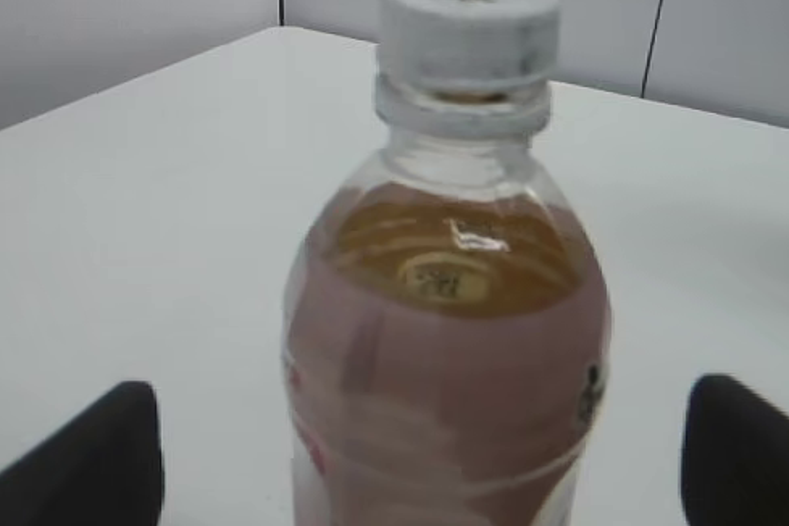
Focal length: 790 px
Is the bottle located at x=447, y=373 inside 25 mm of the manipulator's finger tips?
Yep.
